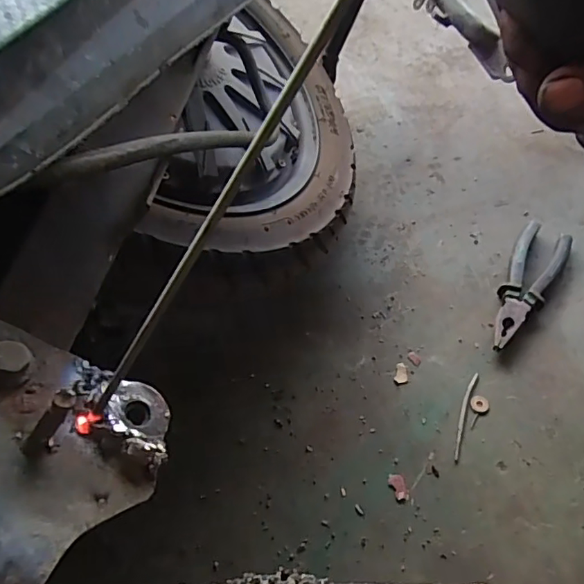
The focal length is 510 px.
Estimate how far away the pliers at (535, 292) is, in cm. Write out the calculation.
Opposite edges: (540, 228), (493, 335)
Real size across the view ≈ 12.9 cm
Size in the image = sqrt((540 - 493)^2 + (335 - 228)^2) = 117 px
Depth = focal length * real size / size in the image = 510 * 12.9 / 117 = 56.2 cm
